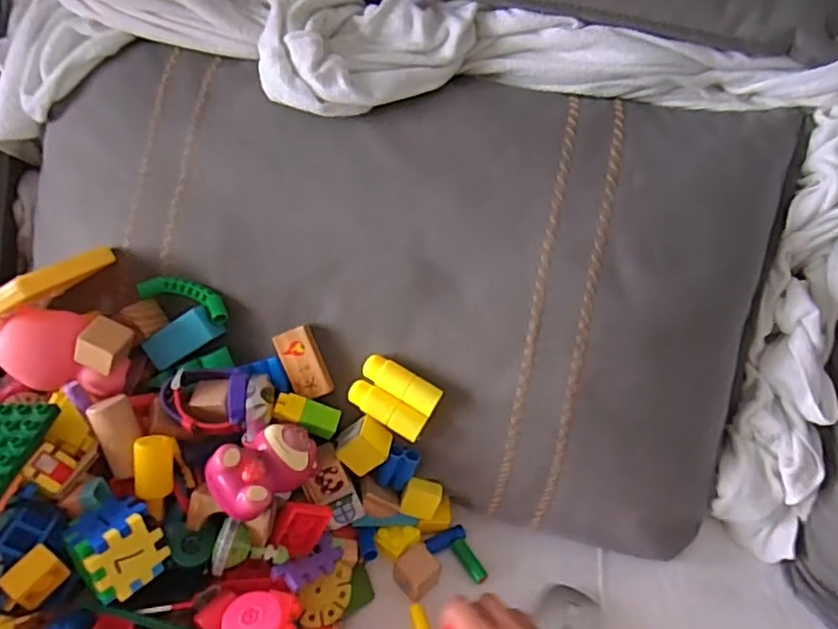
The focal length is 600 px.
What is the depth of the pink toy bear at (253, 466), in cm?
44.5
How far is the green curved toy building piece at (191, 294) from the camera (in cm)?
51.8
